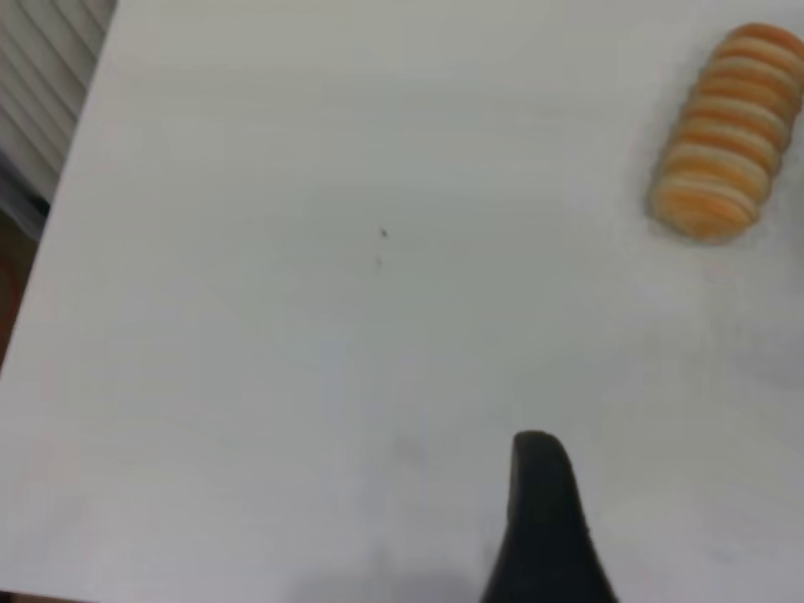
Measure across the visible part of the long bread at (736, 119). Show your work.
True size: about 14.5 cm
Endpoints: (690, 238), (773, 26)
Size in pixels = sqrt((773 - 690)^2 + (238 - 26)^2) = 228 px
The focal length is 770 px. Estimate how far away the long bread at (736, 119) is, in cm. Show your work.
Depth = focal length * true size / size in pixels = 770 * 14.5 / 228 = 49.0 cm
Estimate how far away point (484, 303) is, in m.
0.464
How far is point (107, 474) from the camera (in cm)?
44.2
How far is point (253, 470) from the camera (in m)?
0.437
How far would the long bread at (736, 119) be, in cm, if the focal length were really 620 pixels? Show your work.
Depth = focal length * true size / size in pixels = 620 * 14.5 / 228 = 39.4 cm
